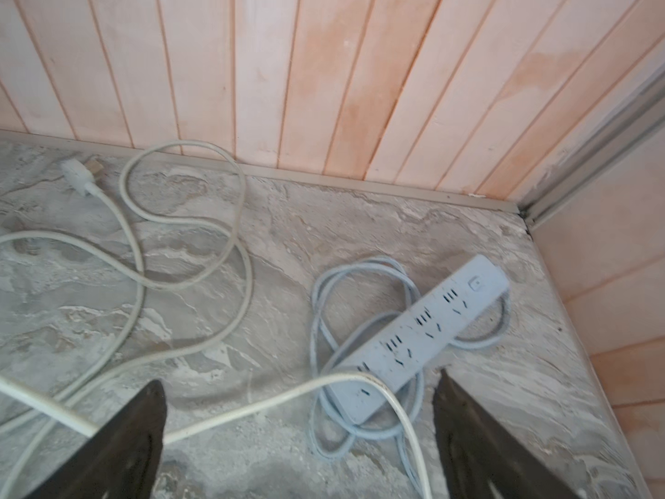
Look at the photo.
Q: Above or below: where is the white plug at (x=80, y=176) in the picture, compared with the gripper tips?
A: Above.
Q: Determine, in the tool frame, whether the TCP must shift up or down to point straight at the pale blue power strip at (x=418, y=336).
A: Down.
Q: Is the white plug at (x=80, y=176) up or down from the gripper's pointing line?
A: Down.
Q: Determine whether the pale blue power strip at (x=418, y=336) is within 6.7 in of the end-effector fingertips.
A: No.
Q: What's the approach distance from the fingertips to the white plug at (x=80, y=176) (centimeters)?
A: 27.6 cm.
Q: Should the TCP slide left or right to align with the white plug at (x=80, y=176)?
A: Left.
